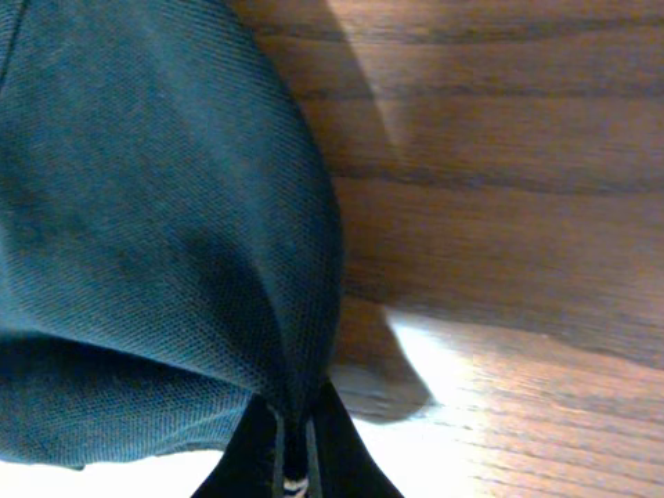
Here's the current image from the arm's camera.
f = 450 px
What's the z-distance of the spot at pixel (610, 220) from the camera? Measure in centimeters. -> Roughly 9.2 cm.
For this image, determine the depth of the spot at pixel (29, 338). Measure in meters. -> The depth is 0.123 m.
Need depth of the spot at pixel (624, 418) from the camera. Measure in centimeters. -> Approximately 10.4 cm.
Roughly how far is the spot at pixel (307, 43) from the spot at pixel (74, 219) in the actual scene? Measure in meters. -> They're about 0.075 m apart.
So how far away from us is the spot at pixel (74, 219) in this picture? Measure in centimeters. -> Its depth is about 11.3 cm.
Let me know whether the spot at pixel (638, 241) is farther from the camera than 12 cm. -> no
